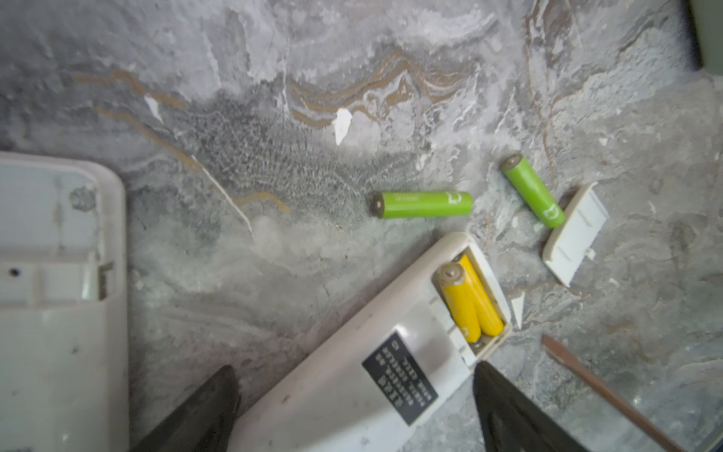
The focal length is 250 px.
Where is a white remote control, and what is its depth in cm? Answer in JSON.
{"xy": [332, 391], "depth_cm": 9.4}
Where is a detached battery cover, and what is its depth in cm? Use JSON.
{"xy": [575, 234], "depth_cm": 14.6}
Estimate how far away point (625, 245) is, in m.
0.17
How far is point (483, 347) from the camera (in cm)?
11.2
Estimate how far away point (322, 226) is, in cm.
10.3
